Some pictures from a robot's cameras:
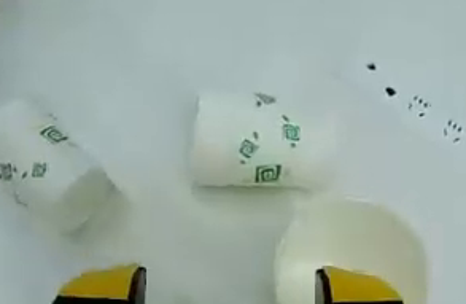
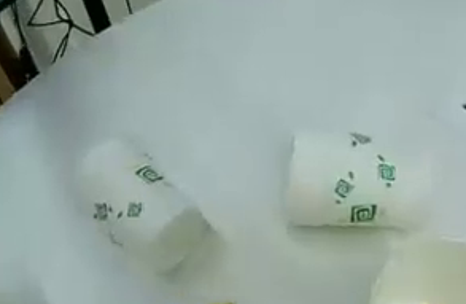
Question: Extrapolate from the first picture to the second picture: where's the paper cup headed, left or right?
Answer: Right.

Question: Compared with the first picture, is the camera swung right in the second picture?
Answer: No.

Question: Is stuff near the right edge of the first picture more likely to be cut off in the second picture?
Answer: Yes.

